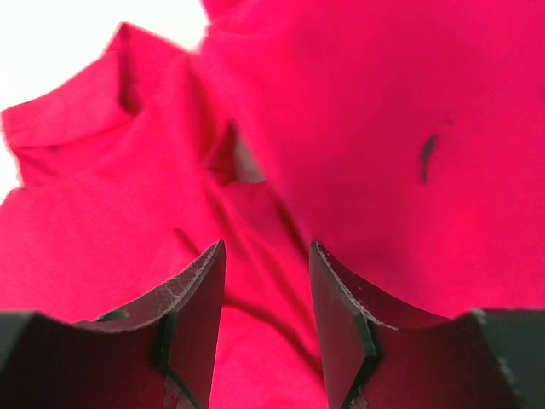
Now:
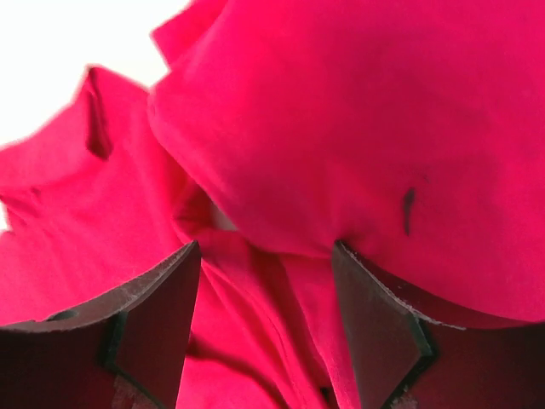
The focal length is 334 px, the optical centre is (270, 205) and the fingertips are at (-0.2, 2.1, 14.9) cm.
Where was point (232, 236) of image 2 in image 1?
[260, 188]
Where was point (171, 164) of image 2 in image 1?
[204, 119]
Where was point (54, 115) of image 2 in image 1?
[80, 71]
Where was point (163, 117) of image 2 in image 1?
[212, 57]
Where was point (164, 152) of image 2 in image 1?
[199, 107]
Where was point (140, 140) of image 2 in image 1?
[174, 95]
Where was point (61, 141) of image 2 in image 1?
[86, 97]
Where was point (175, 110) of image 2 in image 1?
[226, 51]
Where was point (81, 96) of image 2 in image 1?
[111, 53]
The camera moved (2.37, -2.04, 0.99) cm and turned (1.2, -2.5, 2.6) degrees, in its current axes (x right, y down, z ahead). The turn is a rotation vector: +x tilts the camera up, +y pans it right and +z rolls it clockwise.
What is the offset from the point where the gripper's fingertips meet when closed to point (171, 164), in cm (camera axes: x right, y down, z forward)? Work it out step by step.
In image 1: (204, 119)
Lens distortion: small
Without the rotation = (204, 119) rotated by (-1.2, 2.5, -2.6) degrees = (216, 130)
Disparity in x = 216 - 171 = 45 px
Pixels from centre = 216 - 270 = -54 px
Depth = (focal length * move right - pixels from centre * move ahead) / disparity = (334 * 2.37 - (-54) * 0.99) / 45 = (791.58 - (-53.46)) / 45 = 845.04 / 45 = 18.8 cm
Right of the camera = (x - centre x) * depth / focal length = (171 - 270) * 18.8 / 334 = -5.6 cm
Down from the camera = (y - centre y) * depth / focal length = (164 - 205) * 18.8 / 334 = -2.3 cm
Offset = (right, down, depth) - fingertips = (-5.6, -2.3, 18.8) - (-0.2, 2.1, 14.9) = (-5.4, -4.4, 3.9) cm
Between the fingers? no
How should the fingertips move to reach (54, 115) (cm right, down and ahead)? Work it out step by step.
In image 1: (80, 71)
Lens distortion: small
Without the rotation = (80, 71) rotated by (-1.2, 2.5, -2.6) degrees = (95, 90)
Disparity in x = 95 - 54 = 41 px
Pixels from centre = 95 - 270 = -175 px
Depth = (focal length * move right - pixels from centre * move ahead) / disparity = (334 * 2.37 - (-175) * 0.99) / 41 = (791.58 - (-173.25)) / 41 = 964.83 / 41 = 23.5 cm
Right of the camera ~ -15.4 cm
Down from the camera ~ -6.4 cm
Offset = (right, down, depth) - fingertips = (-15.4, -6.4, 23.5) - (-0.2, 2.1, 14.9) = (-15.2, -8.5, 8.6) cm
Between the fingers? no
